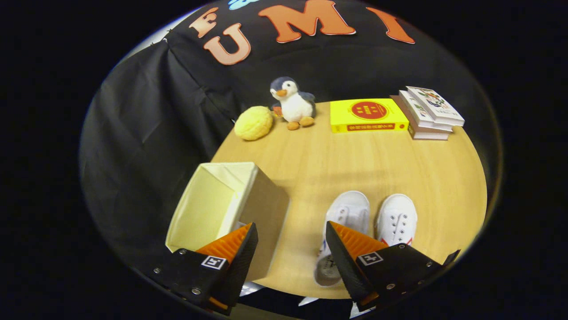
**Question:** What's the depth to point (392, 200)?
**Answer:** That's 220 mm.

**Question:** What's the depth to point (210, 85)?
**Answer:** That's 740 mm.

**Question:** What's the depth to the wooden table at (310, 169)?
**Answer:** That's 394 mm.

